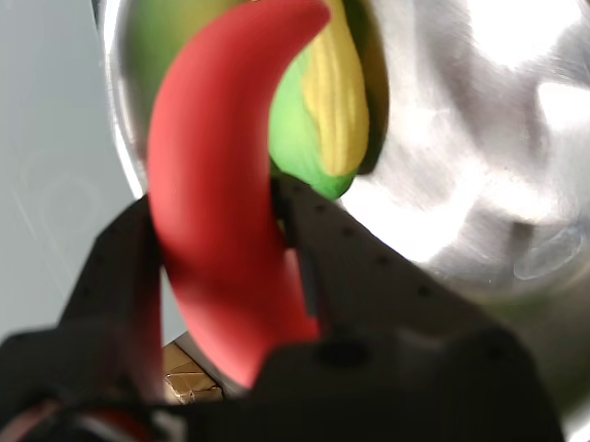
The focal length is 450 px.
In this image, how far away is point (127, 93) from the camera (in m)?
0.177

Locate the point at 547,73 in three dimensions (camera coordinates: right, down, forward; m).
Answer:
(0.094, -0.055, 0.134)

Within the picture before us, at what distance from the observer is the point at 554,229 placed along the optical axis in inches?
6.30

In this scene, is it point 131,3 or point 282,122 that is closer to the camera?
point 131,3

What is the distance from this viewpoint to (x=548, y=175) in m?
0.154

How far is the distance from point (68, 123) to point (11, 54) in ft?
0.305

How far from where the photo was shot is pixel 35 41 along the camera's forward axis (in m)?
0.308

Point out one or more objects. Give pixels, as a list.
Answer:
- pan (549, 317)
- chilli (215, 173)

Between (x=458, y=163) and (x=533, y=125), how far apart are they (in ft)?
0.144

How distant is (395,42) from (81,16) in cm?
30.6

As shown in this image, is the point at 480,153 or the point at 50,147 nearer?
the point at 480,153

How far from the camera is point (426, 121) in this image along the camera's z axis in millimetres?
189

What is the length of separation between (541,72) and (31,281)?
0.438 meters

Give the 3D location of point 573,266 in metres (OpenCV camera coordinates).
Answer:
(0.116, 0.019, 0.154)

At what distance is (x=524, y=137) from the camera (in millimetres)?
155

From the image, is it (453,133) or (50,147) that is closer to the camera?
(453,133)

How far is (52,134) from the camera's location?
35.1cm

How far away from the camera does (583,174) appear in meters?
0.140
